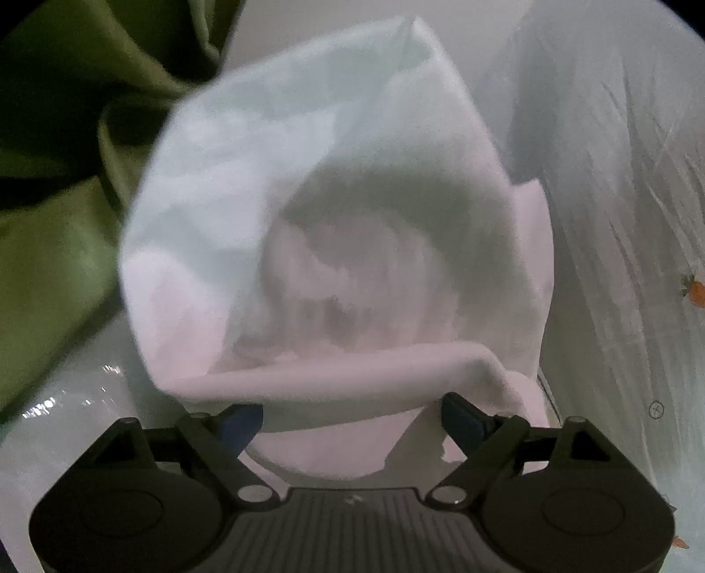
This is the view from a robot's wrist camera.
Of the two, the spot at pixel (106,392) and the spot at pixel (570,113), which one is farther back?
The more distant is the spot at pixel (570,113).
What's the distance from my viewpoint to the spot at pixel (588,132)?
Roughly 321 mm from the viewpoint.
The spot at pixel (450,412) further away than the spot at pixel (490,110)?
No.
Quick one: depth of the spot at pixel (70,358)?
Roughly 176 mm from the viewpoint.
